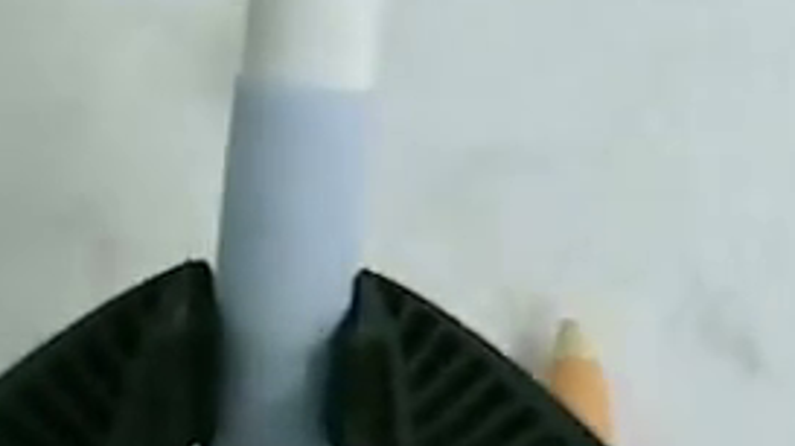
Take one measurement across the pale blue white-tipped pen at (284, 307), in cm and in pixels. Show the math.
Physical size ≈ 1.3 cm
Endpoints: (218, 301), (346, 313)
Apparent size = √((346 - 218)² + (313 - 301)²) = 129 px
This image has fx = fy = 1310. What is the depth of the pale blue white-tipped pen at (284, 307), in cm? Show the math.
Distance = focal length × physical size / apparent size = 1310 × 1.3 / 129 = 13.2 cm
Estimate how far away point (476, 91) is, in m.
0.221
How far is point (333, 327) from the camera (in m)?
0.133
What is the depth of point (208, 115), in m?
0.209
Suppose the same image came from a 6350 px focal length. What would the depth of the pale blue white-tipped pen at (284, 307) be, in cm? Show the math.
Distance = focal length × physical size / apparent size = 6350 × 1.3 / 129 = 64.0 cm
